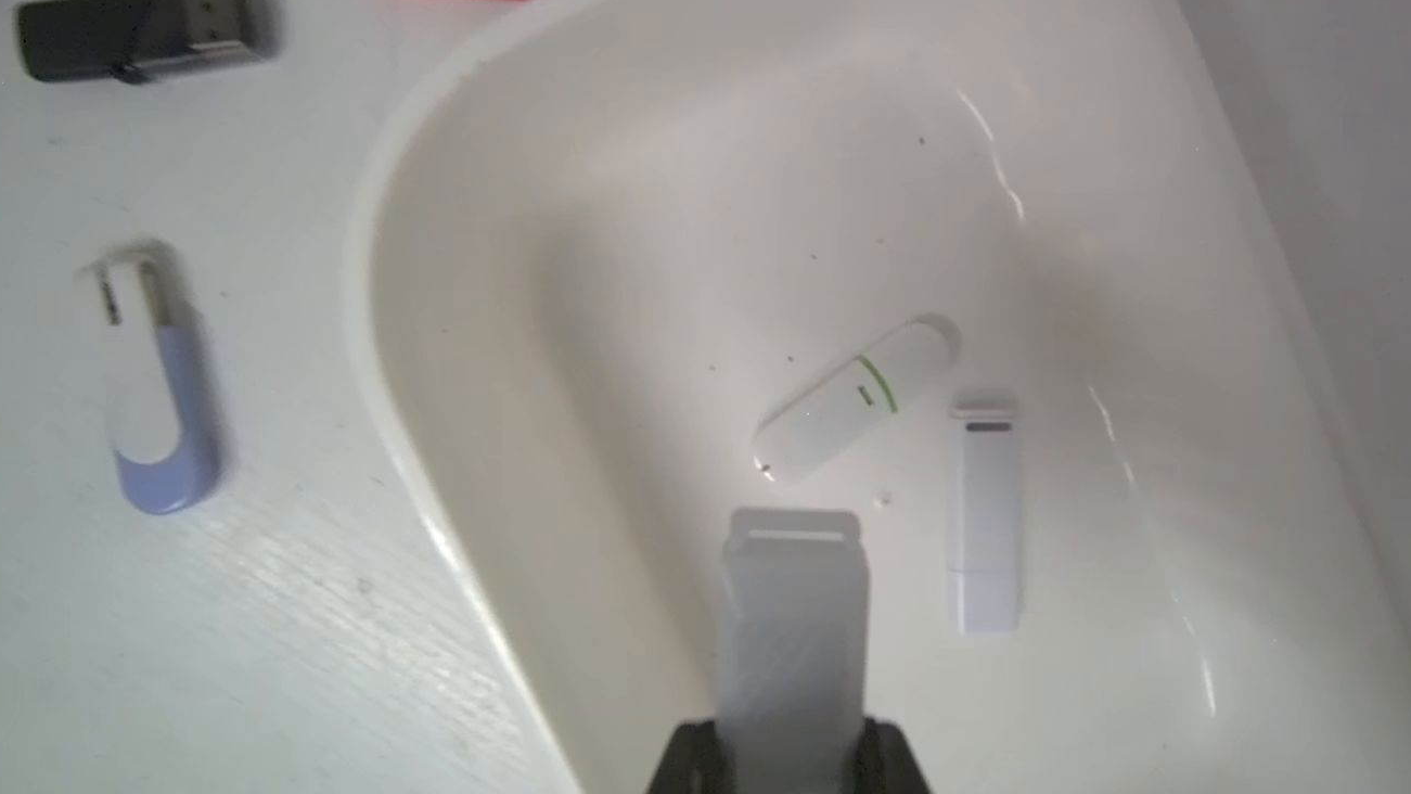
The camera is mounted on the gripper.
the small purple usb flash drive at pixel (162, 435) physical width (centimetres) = 2
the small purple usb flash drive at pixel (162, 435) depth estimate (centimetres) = 18
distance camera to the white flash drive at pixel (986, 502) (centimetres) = 20
